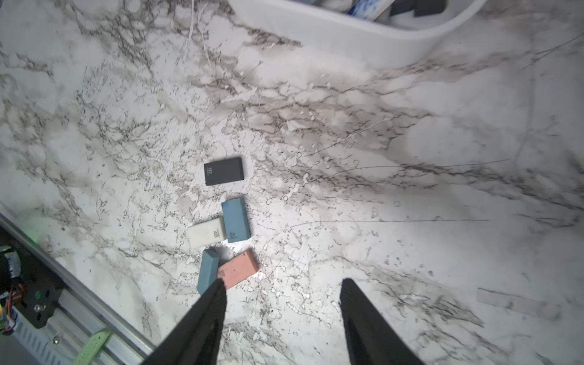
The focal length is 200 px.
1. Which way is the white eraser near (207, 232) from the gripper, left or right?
left
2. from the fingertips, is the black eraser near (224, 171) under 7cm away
no
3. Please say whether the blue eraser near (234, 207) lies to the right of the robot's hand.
no
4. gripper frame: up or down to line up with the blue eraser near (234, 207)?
down
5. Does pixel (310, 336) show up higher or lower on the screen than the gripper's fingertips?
lower
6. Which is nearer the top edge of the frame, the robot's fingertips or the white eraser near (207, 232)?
the white eraser near (207, 232)
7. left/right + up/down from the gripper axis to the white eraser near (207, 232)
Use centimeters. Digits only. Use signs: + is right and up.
(-9.1, -7.3)
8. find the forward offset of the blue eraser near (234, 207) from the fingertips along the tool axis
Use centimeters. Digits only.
13.1
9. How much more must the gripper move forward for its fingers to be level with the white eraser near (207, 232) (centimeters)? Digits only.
12.3
